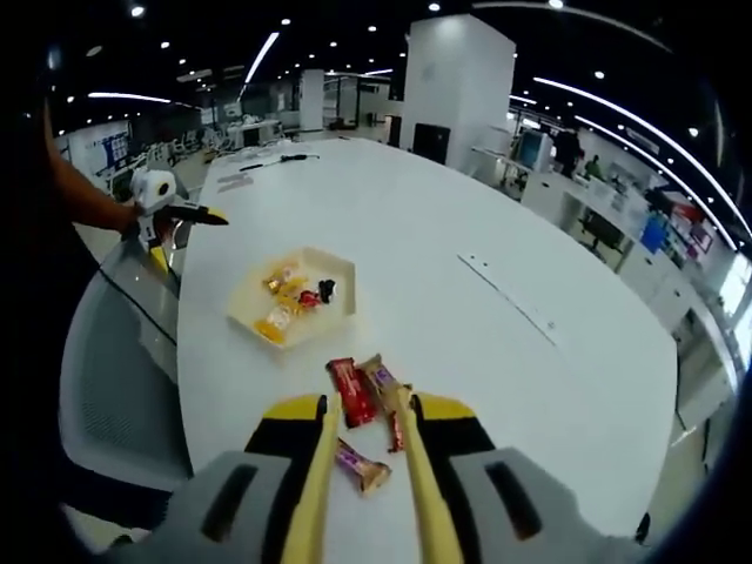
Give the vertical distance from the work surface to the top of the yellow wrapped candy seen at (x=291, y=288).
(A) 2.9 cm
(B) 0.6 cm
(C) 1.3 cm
A
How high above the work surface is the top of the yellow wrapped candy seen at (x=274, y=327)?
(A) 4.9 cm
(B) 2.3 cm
B
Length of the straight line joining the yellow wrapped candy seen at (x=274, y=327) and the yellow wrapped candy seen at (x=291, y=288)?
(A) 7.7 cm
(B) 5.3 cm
A
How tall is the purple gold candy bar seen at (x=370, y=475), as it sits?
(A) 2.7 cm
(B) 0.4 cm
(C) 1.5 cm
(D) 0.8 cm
A
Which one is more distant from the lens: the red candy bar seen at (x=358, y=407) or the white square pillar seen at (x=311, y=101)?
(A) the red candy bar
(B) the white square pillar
B
